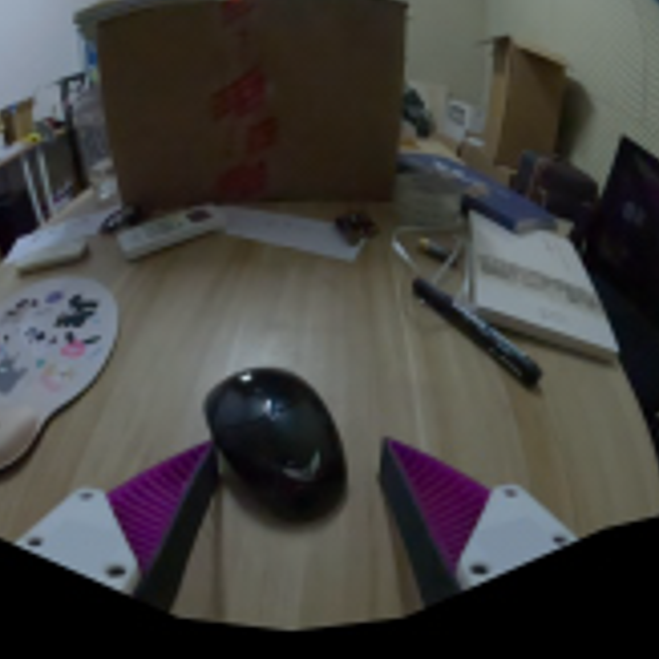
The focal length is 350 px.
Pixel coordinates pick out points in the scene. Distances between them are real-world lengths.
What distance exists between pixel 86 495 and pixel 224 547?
0.10 metres

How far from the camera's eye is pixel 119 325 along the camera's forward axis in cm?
27.8

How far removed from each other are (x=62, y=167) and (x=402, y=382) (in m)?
3.16

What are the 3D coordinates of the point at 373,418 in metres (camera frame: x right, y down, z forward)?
(0.030, 0.059, 0.229)

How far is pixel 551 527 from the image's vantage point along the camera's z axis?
0.241 feet

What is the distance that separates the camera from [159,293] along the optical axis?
1.035 ft

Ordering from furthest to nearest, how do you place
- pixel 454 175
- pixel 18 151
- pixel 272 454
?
pixel 18 151, pixel 454 175, pixel 272 454

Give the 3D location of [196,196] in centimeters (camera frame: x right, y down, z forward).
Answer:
(-18.9, -19.2, 45.8)

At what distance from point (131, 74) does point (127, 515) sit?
0.49 meters

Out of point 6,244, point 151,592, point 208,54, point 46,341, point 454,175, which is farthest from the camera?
point 6,244

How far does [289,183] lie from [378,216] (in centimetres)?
13.2

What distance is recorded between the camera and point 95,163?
47.6 cm

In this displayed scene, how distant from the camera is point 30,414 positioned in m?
0.18

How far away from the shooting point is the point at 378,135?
431mm

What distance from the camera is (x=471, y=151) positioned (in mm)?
2046

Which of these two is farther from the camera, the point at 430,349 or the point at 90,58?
the point at 90,58

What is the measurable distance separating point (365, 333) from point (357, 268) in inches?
3.84

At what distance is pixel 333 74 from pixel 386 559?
1.610 feet

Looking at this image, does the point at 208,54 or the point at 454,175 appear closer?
the point at 208,54

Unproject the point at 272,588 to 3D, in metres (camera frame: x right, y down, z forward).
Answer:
(-0.024, 0.133, 0.143)

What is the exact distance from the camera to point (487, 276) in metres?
0.33

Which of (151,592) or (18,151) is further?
(18,151)

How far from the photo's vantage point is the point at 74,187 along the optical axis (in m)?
2.12
